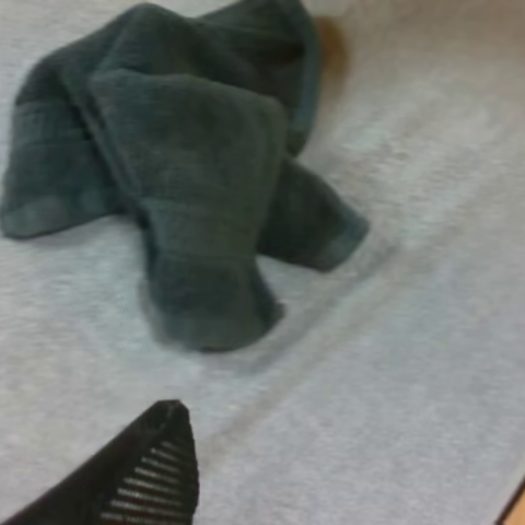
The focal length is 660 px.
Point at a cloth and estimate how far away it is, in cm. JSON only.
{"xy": [171, 119], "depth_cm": 33.3}
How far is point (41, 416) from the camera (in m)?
0.32
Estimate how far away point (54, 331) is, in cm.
33.4
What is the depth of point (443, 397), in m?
0.38
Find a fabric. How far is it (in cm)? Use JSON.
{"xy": [407, 393], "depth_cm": 37.4}
